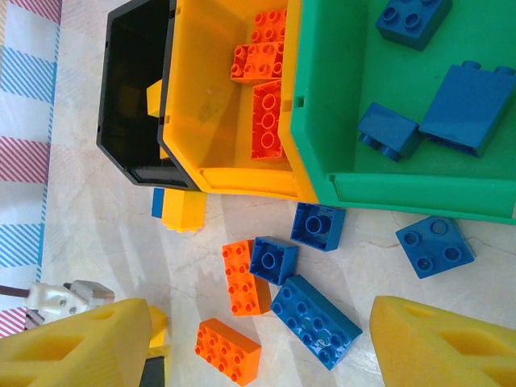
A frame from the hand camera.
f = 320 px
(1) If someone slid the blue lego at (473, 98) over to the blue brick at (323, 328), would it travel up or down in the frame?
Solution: down
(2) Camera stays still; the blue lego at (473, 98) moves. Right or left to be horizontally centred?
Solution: left
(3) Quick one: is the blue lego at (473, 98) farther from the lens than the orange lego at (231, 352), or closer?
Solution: closer
